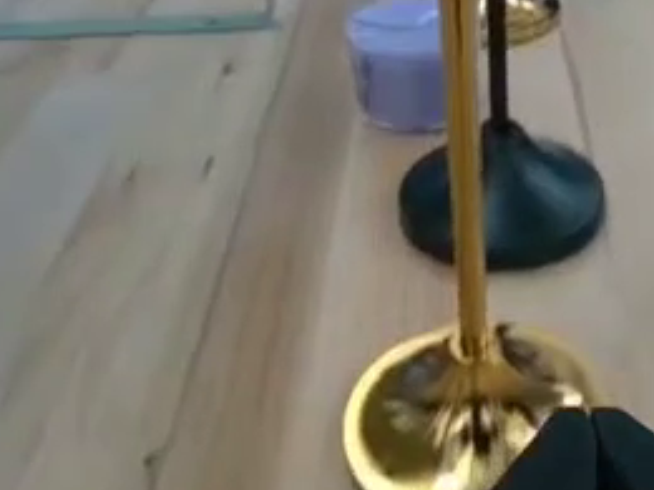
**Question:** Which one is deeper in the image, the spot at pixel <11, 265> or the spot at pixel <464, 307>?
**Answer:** The farther one is the spot at pixel <11, 265>.

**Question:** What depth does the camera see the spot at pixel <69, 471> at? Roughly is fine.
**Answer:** The depth is 23 centimeters.

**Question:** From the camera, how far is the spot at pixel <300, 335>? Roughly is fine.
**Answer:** Roughly 25 centimeters.

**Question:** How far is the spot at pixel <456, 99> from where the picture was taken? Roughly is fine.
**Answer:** The camera is 15 centimeters from the spot at pixel <456, 99>.

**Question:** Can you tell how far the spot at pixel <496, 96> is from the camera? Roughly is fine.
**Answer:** The depth is 26 centimeters.

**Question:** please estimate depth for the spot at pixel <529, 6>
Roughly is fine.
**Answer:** That's 39 centimeters.

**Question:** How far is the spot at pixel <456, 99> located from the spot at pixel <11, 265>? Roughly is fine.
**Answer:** About 20 centimeters.

